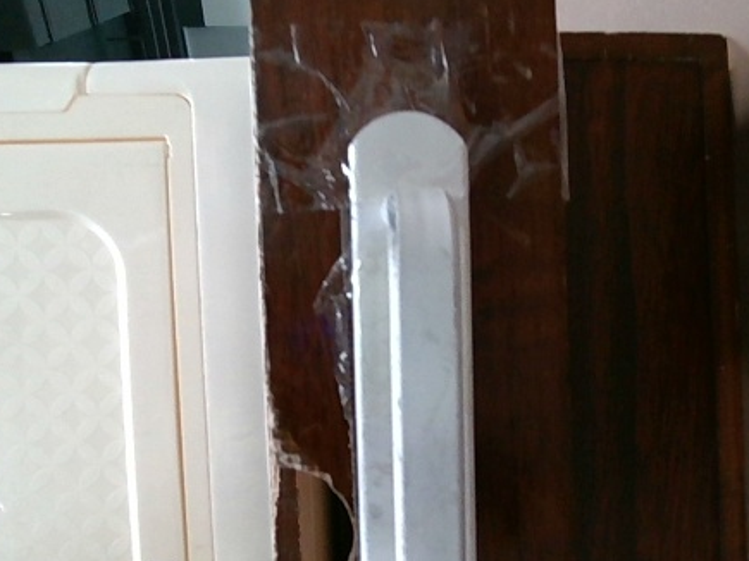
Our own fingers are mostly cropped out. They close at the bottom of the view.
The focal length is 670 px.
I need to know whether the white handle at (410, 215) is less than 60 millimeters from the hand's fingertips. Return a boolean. False
